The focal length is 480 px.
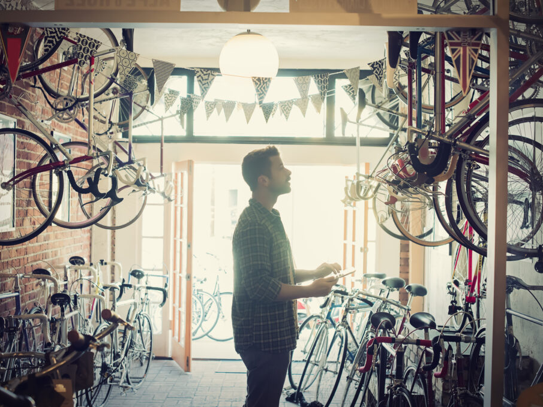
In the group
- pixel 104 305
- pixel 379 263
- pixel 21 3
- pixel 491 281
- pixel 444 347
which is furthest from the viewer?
pixel 379 263

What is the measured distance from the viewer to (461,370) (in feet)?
8.49

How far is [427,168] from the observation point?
2.21 m

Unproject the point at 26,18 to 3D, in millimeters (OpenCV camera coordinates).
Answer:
(-917, -692, 1765)

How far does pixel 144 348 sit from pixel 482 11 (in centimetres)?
381

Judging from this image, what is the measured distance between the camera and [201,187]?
908 centimetres

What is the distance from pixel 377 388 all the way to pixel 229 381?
2.10 metres

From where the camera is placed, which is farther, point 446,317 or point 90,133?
point 446,317

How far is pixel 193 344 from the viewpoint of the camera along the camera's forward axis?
6.02 meters

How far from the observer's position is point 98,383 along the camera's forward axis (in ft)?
12.4

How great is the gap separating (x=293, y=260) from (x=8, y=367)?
6.01ft

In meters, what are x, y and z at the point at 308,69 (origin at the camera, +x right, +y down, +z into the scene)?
(0.43, -1.57, 5.60)

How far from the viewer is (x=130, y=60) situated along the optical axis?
279 cm

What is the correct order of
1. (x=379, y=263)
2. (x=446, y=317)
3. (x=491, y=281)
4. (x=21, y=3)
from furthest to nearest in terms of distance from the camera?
1. (x=379, y=263)
2. (x=446, y=317)
3. (x=21, y=3)
4. (x=491, y=281)

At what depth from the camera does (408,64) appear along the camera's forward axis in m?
2.57

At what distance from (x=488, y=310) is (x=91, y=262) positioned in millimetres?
4433

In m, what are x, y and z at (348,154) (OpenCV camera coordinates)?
(0.89, -0.56, 5.51)

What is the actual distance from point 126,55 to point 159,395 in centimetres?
295

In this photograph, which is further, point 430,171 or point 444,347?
point 444,347

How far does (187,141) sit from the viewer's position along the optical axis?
5.53 meters

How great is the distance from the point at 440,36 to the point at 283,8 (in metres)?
2.29

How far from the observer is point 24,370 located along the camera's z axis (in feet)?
10.4
